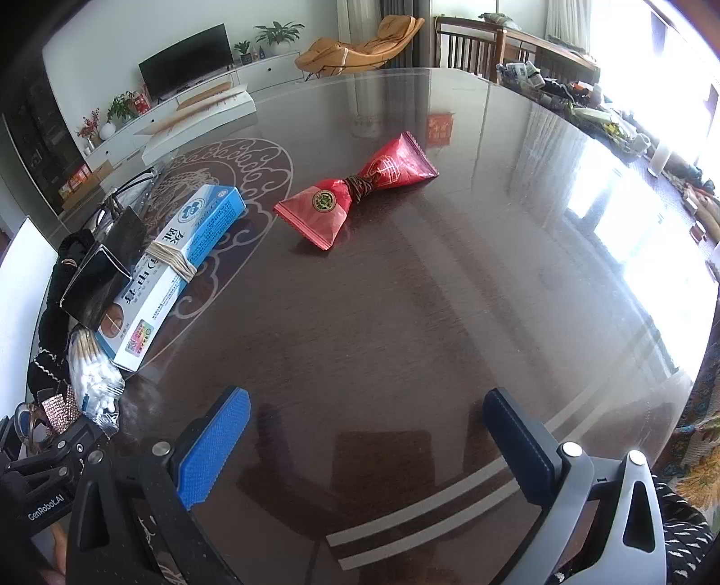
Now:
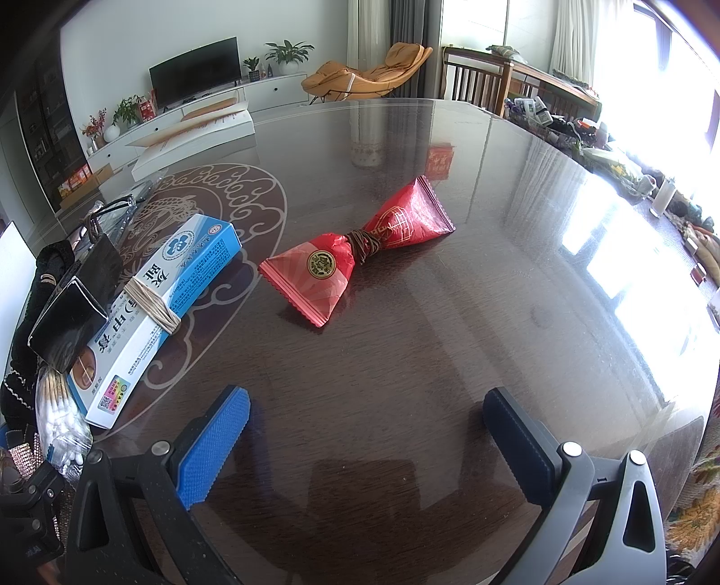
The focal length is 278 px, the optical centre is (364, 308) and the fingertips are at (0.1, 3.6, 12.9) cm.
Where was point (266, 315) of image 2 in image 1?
[280, 250]
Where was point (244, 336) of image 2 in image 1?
[262, 265]
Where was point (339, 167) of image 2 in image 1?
[339, 134]
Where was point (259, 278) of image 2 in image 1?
[275, 219]
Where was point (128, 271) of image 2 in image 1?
[152, 236]
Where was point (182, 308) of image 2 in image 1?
[198, 259]
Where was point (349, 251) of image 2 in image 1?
[346, 190]
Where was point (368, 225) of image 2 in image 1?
[361, 171]
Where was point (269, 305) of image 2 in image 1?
[283, 240]
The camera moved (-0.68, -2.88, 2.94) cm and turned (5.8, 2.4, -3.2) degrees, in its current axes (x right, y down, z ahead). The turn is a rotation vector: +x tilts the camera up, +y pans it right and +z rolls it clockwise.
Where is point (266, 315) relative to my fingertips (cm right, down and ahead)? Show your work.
Same point in image 1: (280, 250)
Lens distortion: too large to triangulate
Depth by eye ≈ 14.4 cm
Right of the camera ≈ -5.3 cm
Down from the camera ≈ 0.4 cm
Offset = (right, down, depth) − fingertips = (-5.3, 0.4, 14.4) − (0.1, 3.6, 12.9) = (-5.4, -3.2, 1.5) cm
Would the fingertips close on that exact spot? no
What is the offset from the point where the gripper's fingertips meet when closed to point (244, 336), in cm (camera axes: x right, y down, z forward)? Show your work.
Same point in image 1: (262, 265)
Lens distortion: too large to triangulate
Depth by eye ≈ 13.6 cm
Right of the camera ≈ -6.3 cm
Down from the camera ≈ 1.5 cm
Offset = (right, down, depth) − fingertips = (-6.3, 1.5, 13.6) − (0.1, 3.6, 12.9) = (-6.4, -2.1, 0.7) cm
Would the fingertips close on that exact spot? no
